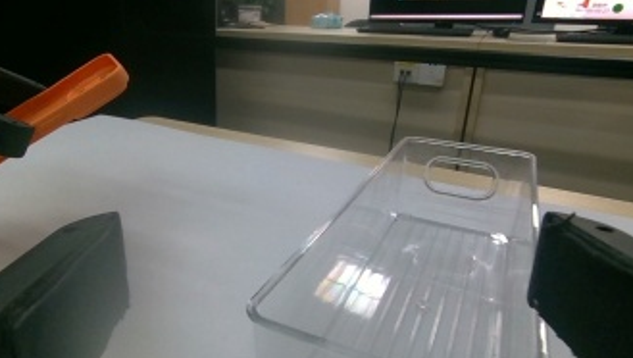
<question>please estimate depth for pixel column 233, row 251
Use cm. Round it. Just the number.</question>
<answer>32</answer>
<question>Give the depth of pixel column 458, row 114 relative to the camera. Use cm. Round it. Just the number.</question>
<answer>152</answer>
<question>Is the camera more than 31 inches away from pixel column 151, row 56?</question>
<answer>Yes</answer>
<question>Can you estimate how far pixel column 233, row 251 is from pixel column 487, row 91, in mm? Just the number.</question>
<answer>1361</answer>
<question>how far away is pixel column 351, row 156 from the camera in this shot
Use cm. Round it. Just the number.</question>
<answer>60</answer>
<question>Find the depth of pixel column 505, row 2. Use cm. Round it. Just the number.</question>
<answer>166</answer>
